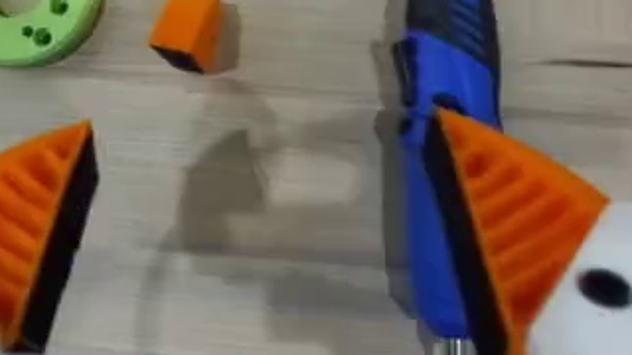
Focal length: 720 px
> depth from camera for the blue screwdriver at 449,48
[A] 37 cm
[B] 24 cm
A
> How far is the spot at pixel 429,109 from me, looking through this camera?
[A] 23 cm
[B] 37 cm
B
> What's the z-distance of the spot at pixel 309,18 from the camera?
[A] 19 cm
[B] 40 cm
B
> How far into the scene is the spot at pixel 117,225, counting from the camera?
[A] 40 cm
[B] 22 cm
A
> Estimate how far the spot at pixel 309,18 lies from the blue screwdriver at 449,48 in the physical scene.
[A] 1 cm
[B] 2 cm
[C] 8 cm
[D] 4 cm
C
